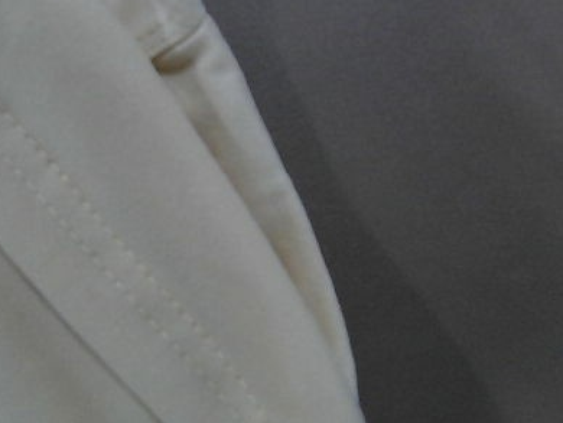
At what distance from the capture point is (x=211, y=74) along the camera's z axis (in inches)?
5.58

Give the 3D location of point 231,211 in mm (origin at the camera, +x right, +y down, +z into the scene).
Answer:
(-10, 0, 134)

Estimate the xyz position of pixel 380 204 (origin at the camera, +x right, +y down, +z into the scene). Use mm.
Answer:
(21, -2, 146)

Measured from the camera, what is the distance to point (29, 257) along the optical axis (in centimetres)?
13.7

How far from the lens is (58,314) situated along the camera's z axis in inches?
5.41

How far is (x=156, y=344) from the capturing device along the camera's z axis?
0.442 feet

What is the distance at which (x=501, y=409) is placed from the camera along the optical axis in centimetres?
14.7

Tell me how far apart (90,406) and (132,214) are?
4.2cm

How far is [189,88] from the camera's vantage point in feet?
0.466

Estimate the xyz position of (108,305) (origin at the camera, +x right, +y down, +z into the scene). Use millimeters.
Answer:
(-36, 19, 135)

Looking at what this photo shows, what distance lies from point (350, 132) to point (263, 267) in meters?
0.036

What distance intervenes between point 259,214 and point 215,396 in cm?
3.9

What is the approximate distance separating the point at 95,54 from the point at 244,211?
4.5 centimetres

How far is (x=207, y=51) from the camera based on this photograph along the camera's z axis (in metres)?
0.142

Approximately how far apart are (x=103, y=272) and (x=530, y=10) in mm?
105

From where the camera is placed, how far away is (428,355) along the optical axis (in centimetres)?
14.6

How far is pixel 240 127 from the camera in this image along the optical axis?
0.141m

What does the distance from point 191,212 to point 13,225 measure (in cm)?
3.9
